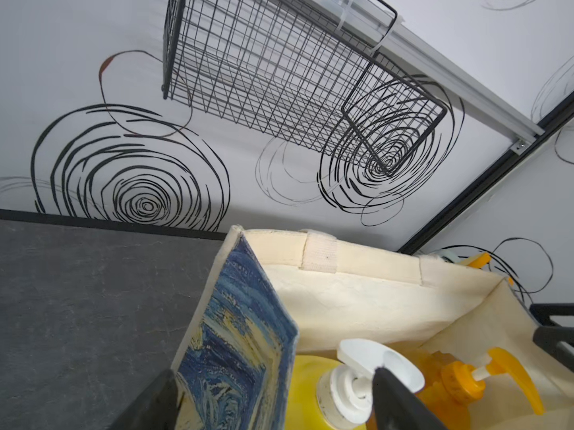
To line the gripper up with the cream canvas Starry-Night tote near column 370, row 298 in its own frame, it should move 97 millimeters right and 94 millimeters down.
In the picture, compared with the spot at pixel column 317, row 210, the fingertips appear lower.
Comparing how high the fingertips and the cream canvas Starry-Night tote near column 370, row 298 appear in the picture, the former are lower.
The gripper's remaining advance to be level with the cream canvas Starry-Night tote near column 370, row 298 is 146 millimeters.
